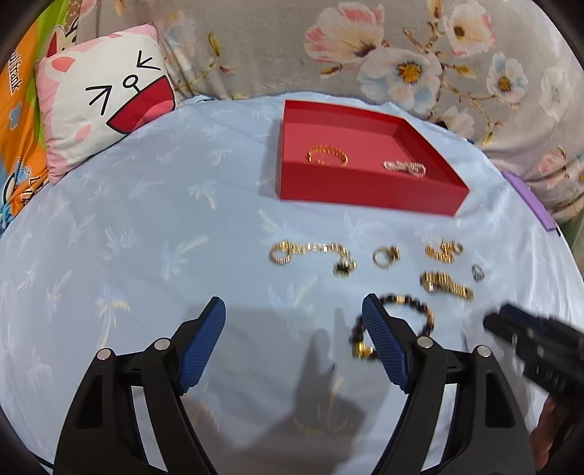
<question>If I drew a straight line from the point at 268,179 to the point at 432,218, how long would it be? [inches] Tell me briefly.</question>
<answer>Roughly 8 inches in a straight line.</answer>
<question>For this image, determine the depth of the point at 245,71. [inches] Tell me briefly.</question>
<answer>Approximately 17 inches.</answer>
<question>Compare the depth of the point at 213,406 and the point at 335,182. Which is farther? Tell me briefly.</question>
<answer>That's the point at 335,182.</answer>
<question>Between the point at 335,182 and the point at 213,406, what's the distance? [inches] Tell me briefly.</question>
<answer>It's about 9 inches.</answer>
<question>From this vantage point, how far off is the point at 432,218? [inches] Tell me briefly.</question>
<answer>I'd say 10 inches.</answer>
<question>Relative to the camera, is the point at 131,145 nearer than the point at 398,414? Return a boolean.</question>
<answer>false</answer>
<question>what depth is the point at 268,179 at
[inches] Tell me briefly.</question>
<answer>Around 10 inches.</answer>
